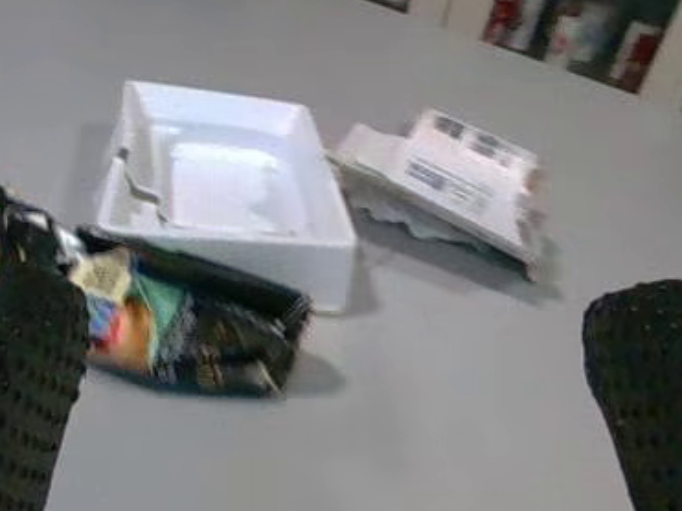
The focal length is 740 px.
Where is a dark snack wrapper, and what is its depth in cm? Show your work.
Pixel: (179, 320)
Opposite edges: (103, 365), (146, 244)
Apparent size = sqrt((146 - 103)**2 + (365 - 244)**2) = 128 px
Actual size ~ 4.3 cm
Distance = focal length * actual size / apparent size = 740 * 4.3 / 128 = 24.9 cm
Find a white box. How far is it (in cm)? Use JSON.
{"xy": [219, 177], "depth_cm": 38.2}
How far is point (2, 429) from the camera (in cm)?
7.5
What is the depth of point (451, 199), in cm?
32.1
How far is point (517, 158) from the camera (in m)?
0.336
